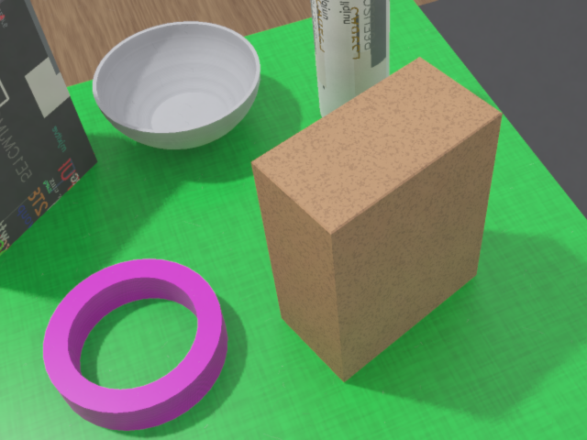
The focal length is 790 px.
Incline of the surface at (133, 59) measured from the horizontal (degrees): 67°
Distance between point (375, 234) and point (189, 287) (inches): 6.1 inches
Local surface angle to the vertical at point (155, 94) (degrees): 51°
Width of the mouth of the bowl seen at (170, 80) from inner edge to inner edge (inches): 4.5 inches
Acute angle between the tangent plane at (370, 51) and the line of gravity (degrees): 0°
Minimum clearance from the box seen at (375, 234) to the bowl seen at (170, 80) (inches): 5.0 inches
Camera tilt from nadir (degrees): 39°
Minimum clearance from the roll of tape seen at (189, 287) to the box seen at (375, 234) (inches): 1.4 inches
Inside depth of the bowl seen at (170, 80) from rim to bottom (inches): 1.7 inches
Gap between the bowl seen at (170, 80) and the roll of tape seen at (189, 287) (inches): 3.5 inches
